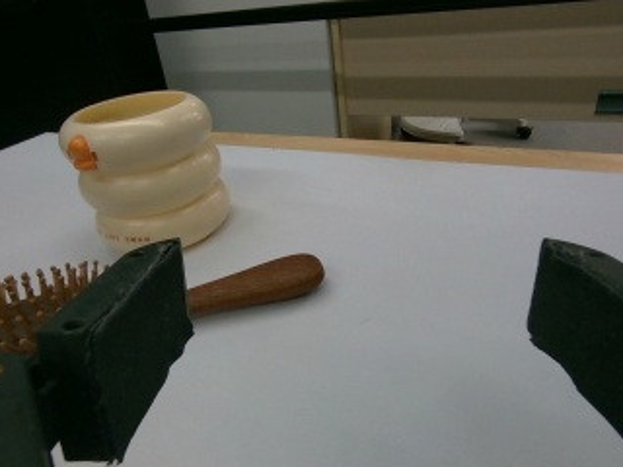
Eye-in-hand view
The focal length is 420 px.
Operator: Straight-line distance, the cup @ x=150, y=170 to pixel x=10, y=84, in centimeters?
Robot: 100.1
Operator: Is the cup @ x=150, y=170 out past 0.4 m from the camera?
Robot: No.
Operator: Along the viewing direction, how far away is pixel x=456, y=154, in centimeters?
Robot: 45.0
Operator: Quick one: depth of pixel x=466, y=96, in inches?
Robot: 53.3
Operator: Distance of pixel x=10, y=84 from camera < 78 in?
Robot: Yes.
